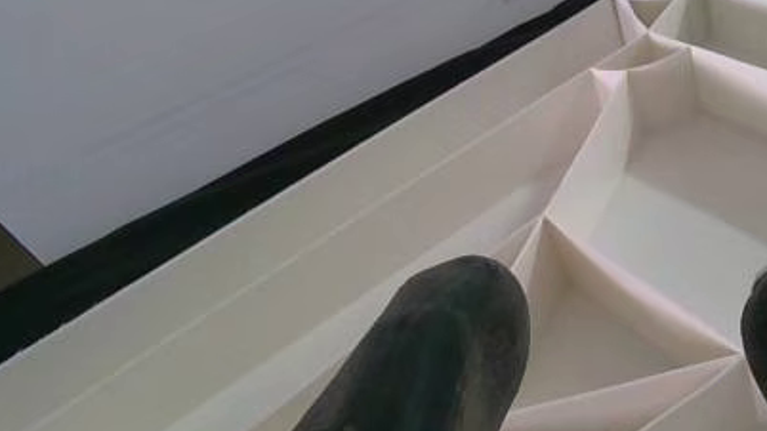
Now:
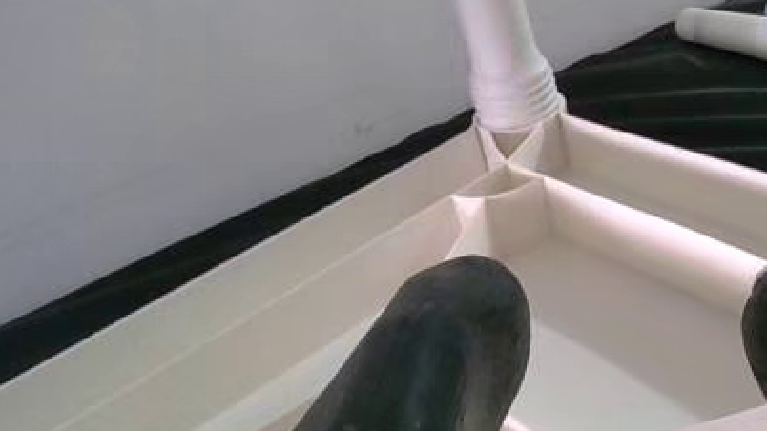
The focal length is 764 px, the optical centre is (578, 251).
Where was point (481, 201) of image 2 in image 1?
[623, 74]
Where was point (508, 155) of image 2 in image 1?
[649, 24]
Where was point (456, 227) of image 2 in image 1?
[598, 102]
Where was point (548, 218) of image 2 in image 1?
[694, 91]
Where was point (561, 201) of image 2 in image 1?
[709, 73]
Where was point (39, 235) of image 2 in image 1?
[205, 113]
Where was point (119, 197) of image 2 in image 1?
[273, 75]
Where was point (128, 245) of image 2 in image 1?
[285, 122]
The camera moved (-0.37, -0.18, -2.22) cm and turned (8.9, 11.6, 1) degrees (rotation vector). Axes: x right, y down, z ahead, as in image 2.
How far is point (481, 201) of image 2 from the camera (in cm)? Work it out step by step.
Same point in image 1: (623, 74)
Lens distortion: small
Corrected for the turn = (623, 74) rotated by (-8.9, -11.6, -1) degrees = (466, 196)
Disparity in x = 466 − 481 = -15 px
Pixels from centre = 466 − 578 = -112 px
Depth = (focal length × move right − pixels from centre × move ahead) ÷ disparity = (764 × (-0.37) − (-112) × (-2.22)) ÷ (-15) = (-282.68 − 248.64) ÷ (-15) = -531.32 ÷ (-15) = 35.4 cm
